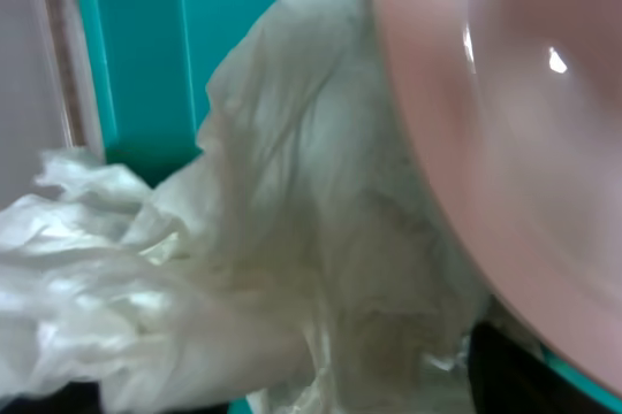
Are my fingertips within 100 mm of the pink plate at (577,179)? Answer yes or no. yes
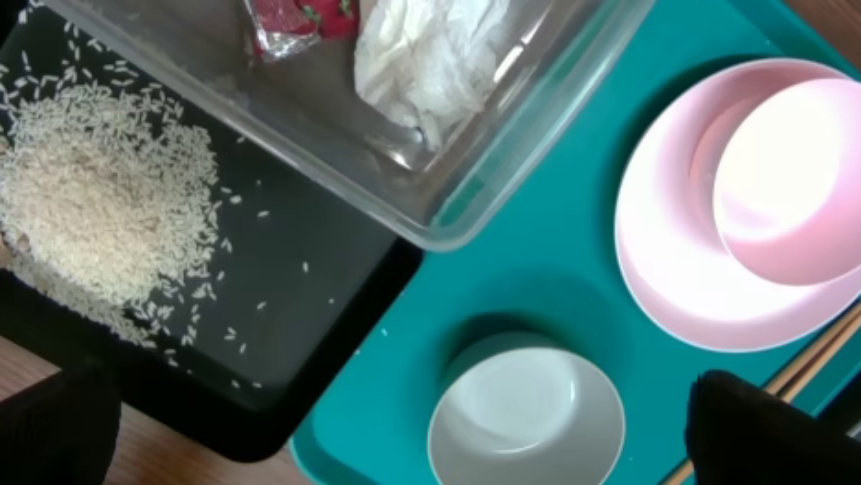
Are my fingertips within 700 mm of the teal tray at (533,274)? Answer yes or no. yes
